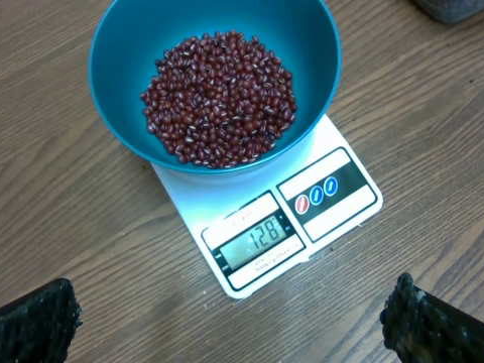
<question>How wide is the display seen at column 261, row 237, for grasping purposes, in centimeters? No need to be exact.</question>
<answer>That'd be about 2 cm.</answer>
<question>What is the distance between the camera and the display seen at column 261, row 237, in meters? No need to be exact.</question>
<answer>Approximately 0.26 m.</answer>
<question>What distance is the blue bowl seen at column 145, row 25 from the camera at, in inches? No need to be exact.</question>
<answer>The depth is 10 in.</answer>
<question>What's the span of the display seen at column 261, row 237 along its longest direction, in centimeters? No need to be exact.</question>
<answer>Roughly 5 cm at its longest.</answer>
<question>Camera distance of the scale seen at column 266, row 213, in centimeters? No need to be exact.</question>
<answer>The scale seen at column 266, row 213 sits about 27 cm away.</answer>
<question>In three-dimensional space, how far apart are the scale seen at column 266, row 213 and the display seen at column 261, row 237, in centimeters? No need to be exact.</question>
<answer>Straight line: 2 cm.</answer>
